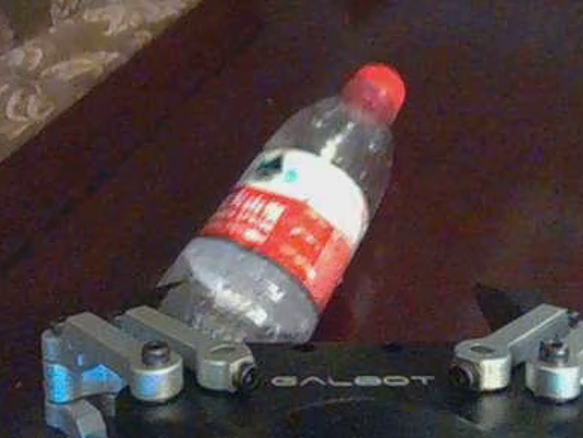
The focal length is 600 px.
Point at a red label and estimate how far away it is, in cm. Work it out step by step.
Location: (273, 225)
Opposite edges: (225, 200), (341, 274)
Size in pixels = sqrt((341 - 225)^2 + (274 - 200)^2) = 138 px
Actual size ≈ 5.9 cm
Distance from the camera = focal length * actual size / size in pixels = 600 * 5.9 / 138 = 25.7 cm
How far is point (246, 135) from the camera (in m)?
0.38
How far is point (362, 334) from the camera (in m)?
0.28
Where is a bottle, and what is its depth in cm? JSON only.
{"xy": [259, 275], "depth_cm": 23.5}
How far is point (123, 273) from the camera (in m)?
0.31
